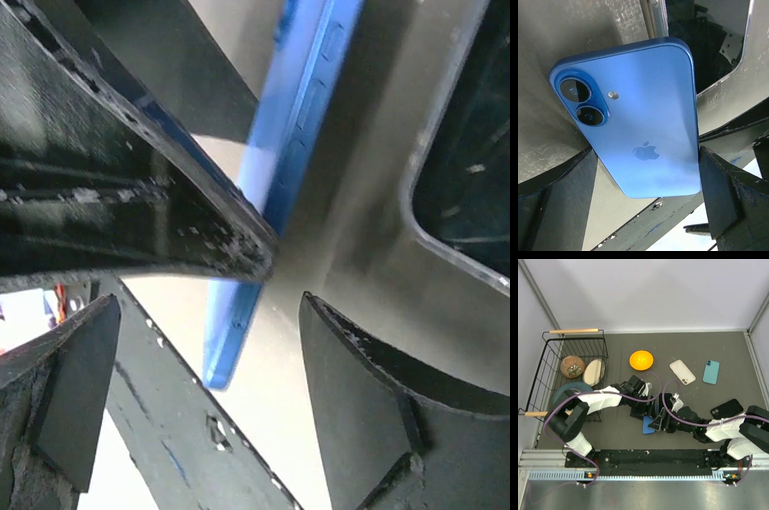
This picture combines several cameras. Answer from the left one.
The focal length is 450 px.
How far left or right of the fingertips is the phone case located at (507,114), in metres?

right: 0.069 metres

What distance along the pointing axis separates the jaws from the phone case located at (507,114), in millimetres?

around 7 millimetres

